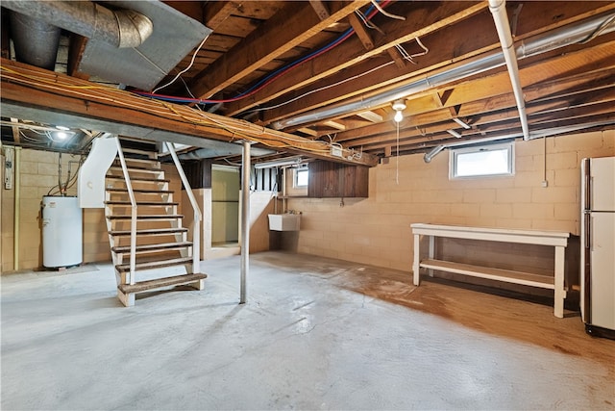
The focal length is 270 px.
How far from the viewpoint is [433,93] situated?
235 cm

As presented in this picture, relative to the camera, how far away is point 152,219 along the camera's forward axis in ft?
11.0

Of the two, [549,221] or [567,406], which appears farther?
[549,221]

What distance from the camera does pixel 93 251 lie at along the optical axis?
493 cm

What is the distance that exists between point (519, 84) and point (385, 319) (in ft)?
7.29

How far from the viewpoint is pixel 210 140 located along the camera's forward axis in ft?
9.96

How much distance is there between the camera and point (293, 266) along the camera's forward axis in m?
4.91

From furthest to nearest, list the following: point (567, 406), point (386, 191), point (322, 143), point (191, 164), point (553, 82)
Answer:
point (191, 164) > point (386, 191) > point (322, 143) > point (553, 82) > point (567, 406)

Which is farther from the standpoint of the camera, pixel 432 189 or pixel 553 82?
pixel 432 189

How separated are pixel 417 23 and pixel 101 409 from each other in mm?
2694

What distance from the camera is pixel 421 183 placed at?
4484mm

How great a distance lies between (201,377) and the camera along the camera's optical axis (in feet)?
5.76

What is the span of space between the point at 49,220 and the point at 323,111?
15.0 feet

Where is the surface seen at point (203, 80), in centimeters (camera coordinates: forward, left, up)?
(222, 86, 103)

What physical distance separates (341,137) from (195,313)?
2.84 m

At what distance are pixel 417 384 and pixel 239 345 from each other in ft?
4.31

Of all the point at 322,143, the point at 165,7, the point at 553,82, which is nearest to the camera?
the point at 165,7

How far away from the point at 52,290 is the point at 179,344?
2.49m

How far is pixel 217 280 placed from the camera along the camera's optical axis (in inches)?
154

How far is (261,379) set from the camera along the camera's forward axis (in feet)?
5.72

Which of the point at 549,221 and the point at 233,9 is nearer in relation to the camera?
the point at 233,9

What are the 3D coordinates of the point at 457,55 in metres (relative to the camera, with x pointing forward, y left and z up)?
(1.64, -0.91, 0.91)

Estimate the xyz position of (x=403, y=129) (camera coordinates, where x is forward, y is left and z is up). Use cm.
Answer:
(346, -122, 97)
